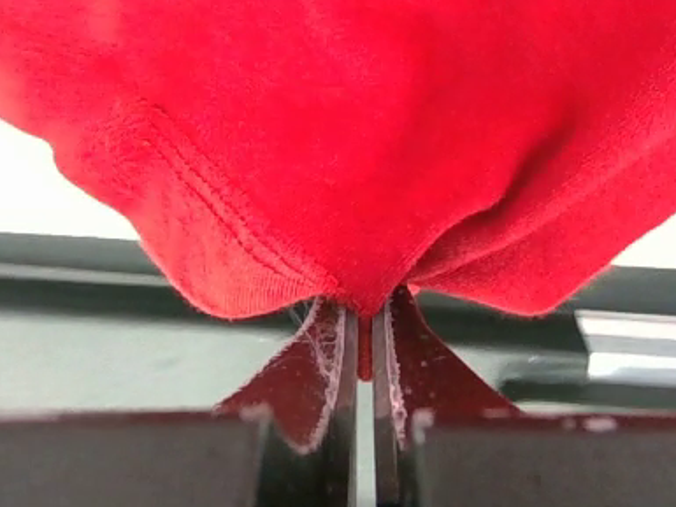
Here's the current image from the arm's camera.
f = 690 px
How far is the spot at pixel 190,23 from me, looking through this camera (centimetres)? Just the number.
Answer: 14.4
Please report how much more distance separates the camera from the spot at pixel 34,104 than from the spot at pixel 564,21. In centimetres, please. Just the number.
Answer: 2.5
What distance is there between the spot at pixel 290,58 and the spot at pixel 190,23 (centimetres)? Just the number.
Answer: 2.3
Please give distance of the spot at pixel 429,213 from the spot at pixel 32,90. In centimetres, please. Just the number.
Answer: 9.5
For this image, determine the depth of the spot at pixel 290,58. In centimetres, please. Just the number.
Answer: 14.4
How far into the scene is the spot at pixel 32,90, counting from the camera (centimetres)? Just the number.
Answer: 15.8
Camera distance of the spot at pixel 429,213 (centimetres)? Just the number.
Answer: 14.6
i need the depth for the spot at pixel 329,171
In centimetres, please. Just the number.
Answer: 15.2
